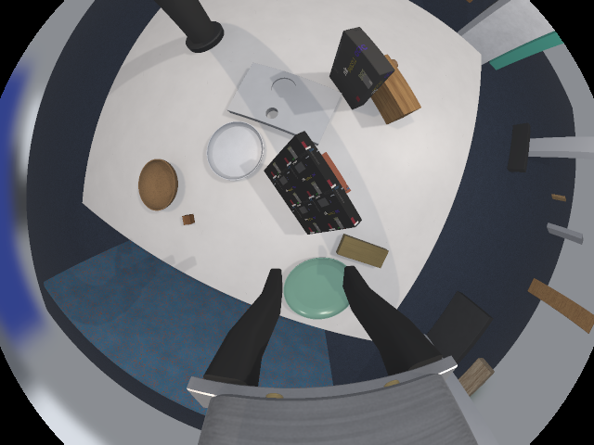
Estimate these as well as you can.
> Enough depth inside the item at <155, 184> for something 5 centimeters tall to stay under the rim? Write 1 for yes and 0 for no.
0
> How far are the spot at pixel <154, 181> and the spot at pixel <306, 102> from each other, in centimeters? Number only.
35
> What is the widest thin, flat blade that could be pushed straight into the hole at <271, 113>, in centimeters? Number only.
2
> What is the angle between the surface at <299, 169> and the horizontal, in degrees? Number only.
57
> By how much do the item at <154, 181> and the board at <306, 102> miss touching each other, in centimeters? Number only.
15
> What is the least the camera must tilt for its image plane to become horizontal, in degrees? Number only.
12
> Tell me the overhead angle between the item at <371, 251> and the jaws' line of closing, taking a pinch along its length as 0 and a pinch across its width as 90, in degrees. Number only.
21
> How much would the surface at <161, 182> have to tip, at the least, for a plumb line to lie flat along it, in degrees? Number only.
90
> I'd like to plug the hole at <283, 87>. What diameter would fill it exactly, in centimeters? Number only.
4
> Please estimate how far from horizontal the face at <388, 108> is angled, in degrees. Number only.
90
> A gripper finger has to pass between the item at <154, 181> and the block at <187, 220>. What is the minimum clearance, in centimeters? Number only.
3
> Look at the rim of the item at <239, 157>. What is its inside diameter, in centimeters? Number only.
11
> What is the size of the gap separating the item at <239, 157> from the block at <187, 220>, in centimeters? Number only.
10
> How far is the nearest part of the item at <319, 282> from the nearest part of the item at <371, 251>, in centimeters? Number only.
1
